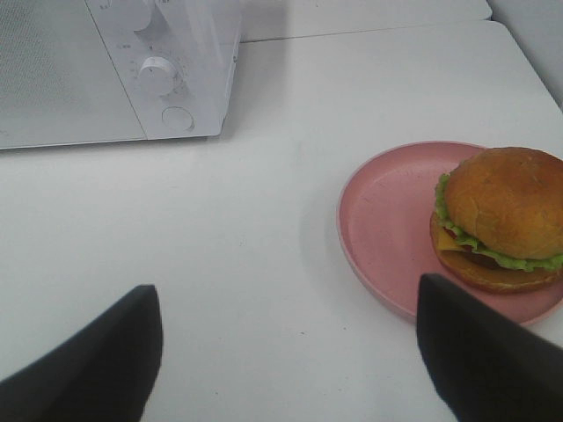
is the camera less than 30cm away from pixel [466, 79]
no

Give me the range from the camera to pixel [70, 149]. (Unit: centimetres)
55.5cm

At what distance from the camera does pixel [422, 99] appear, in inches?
22.4in

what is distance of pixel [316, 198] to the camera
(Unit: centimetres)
47.1cm

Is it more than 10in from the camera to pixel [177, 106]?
yes

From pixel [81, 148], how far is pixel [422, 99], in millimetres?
437mm

